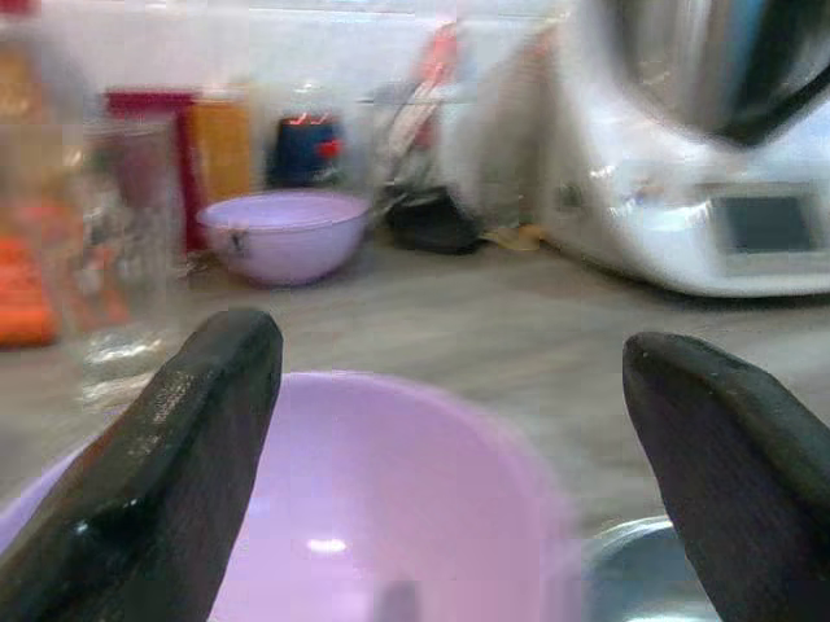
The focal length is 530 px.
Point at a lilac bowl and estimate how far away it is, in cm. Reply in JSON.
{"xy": [287, 236], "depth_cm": 41.4}
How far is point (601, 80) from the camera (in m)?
0.47
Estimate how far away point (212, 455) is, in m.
0.07
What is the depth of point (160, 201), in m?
0.26
